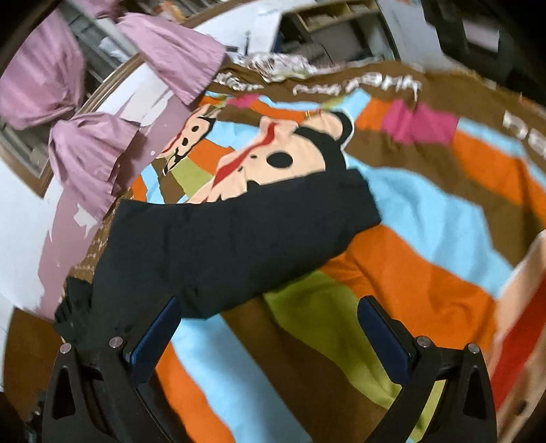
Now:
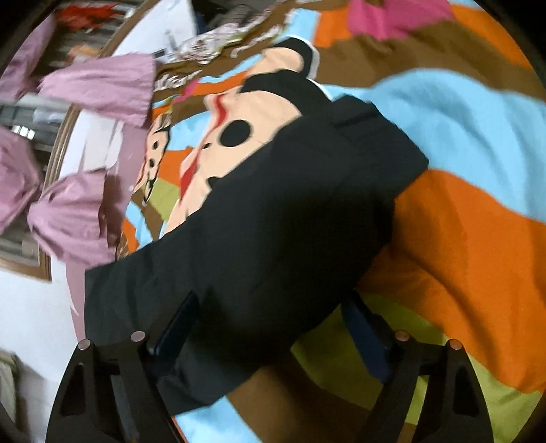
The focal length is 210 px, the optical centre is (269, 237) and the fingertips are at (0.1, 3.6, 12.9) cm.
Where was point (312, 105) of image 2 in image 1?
[334, 166]
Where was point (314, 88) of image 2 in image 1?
[341, 155]
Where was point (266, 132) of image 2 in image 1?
[299, 169]
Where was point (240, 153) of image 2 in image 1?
[278, 174]
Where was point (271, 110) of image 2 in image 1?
[309, 156]
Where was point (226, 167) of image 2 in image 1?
[265, 179]
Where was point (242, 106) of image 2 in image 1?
[291, 144]
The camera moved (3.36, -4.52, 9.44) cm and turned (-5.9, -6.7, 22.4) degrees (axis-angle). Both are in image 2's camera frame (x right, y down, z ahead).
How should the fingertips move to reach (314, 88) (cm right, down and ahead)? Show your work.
Match in image 1: (341, 155)
Lens distortion: too large to triangulate
Estimated depth ≈ 14.4 cm
Right of the camera ≈ 3.9 cm
Down from the camera ≈ -12.8 cm
From the fingertips = (right, down, depth) - fingertips = (3.9, -12.8, 14.4) - (0.1, 3.6, 12.9) = (3.8, -16.4, 1.5) cm
Would closing now pinch that exact spot? no
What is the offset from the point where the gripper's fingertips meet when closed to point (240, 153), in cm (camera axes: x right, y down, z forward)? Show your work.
Match in image 1: (278, 174)
Lens distortion: small
Without the rotation = (278, 174) rotated by (5.9, 6.7, -22.4) degrees = (273, 146)
Disparity in x = 273 - 240 = 33 px
Pixels from centre = 273 - 269 = 4 px
Depth = (focal length * move right - pixels from centre * move ahead) / disparity = (210 * 3.36 - 4 * 9.44) / 33 = (705.6 - 37.76) / 33 = 667.84 / 33 = 20.2 cm
Right of the camera ≈ -3.0 cm
Down from the camera ≈ -8.7 cm
From the fingertips = (right, down, depth) - fingertips = (-3.0, -8.7, 20.2) - (0.1, 3.6, 12.9) = (-3.1, -12.3, 7.3) cm
Would closing now pinch that exact spot? no
